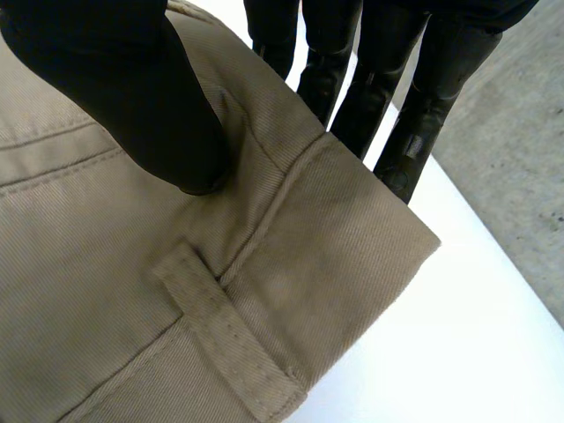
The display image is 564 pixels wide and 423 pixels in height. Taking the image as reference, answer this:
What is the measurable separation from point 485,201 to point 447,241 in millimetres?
171

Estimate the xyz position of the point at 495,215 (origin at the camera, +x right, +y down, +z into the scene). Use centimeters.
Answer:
(30.6, 1.0, 48.7)

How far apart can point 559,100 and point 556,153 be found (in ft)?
0.218

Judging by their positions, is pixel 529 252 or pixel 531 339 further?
pixel 529 252

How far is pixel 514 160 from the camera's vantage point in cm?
46.6

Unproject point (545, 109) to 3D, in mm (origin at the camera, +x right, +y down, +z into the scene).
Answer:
(340, -127, 439)

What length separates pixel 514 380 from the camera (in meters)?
0.291

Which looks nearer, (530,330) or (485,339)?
(485,339)

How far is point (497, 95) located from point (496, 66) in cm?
4.0

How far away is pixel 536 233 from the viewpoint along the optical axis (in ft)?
1.495

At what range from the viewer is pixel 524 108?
454 millimetres

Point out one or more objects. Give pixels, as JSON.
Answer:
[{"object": "waistband", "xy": [292, 221]}]

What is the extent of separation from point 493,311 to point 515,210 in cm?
19.5

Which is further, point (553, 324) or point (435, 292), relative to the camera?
point (553, 324)

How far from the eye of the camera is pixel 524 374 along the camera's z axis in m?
0.309

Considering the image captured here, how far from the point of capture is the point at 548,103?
1.430 ft

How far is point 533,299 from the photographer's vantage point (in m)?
0.442

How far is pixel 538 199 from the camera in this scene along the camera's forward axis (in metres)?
0.451
